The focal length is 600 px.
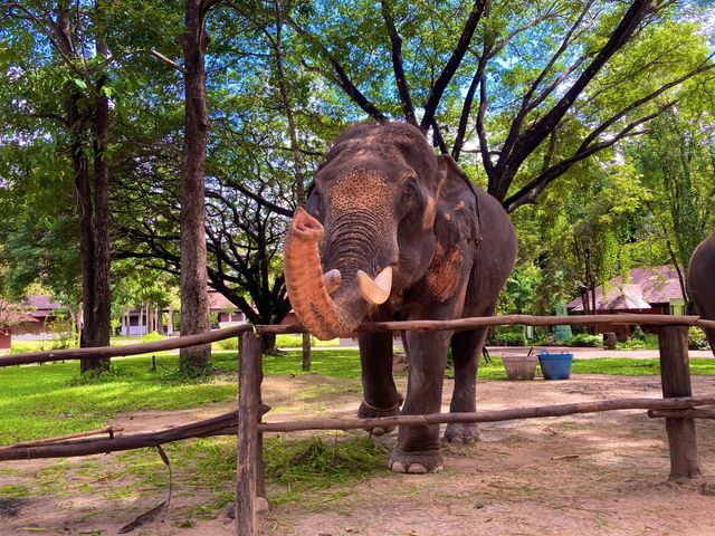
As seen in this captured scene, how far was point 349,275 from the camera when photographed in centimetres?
365

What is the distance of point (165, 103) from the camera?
15750mm

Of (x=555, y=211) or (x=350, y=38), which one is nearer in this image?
(x=350, y=38)

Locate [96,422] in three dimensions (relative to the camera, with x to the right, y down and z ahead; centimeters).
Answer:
(-338, 200, 780)

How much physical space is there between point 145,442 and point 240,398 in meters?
0.70

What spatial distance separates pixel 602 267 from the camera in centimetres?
2867

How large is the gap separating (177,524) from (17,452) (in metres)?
1.05

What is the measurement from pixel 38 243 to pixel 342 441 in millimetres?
16346

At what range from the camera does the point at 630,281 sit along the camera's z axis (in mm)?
32156

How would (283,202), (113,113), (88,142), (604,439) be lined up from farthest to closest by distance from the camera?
(283,202)
(113,113)
(88,142)
(604,439)

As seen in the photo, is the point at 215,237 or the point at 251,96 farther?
the point at 215,237

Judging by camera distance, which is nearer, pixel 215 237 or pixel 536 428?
pixel 536 428

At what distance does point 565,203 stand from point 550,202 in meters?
5.37

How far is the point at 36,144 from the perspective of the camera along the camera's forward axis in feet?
35.0

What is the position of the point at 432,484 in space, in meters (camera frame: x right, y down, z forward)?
(0.54, 1.55, 4.32)

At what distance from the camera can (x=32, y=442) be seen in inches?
156

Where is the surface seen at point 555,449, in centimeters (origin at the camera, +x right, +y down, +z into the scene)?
(185, 169, 561)

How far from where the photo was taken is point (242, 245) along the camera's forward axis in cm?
2311

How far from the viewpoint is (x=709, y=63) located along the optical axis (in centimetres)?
1457

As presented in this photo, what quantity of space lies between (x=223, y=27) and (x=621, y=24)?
840cm

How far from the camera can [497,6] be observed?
13.2 m

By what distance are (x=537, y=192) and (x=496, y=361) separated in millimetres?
5698

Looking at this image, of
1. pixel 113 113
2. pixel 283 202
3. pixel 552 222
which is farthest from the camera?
pixel 552 222
